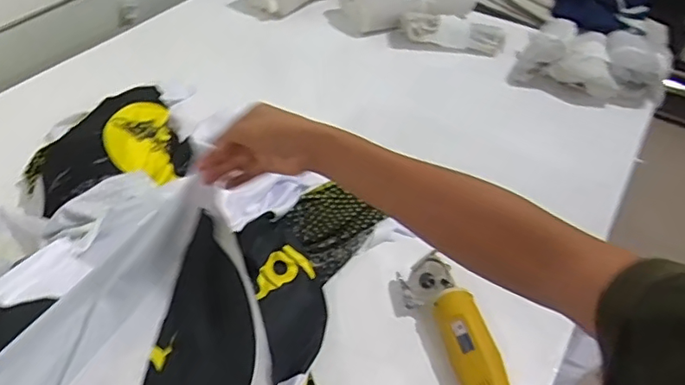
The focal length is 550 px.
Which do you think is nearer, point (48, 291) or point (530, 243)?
point (530, 243)

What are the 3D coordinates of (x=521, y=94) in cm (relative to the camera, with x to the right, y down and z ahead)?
(43.5, -24.0, 137.2)

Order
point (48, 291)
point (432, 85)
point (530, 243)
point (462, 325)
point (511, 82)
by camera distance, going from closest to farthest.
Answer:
point (530, 243) < point (48, 291) < point (462, 325) < point (511, 82) < point (432, 85)

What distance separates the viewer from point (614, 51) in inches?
53.81

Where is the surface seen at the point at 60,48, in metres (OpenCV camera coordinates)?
(-0.818, -0.418, 1.523)

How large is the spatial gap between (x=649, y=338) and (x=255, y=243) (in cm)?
55.3

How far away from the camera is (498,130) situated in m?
1.515

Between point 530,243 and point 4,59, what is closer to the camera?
point 530,243

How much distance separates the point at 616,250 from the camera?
1.359 feet

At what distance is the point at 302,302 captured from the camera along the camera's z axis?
78.7 cm

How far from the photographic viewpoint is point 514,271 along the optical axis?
0.456 metres

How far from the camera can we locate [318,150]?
54.4 cm

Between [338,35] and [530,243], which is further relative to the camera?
[338,35]

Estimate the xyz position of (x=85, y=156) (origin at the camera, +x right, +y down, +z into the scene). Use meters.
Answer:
(-0.443, -0.062, 0.909)

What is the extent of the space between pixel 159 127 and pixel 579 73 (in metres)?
0.967

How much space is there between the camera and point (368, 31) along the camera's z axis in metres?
1.512

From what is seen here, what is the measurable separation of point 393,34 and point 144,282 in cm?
104.7

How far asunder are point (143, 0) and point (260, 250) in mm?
1208

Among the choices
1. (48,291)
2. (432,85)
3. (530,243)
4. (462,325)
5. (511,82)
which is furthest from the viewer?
(432,85)

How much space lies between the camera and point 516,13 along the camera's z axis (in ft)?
5.694

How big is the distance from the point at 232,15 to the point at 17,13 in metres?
0.582

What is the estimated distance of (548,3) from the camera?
1.733 meters

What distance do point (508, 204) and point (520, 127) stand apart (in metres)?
1.061
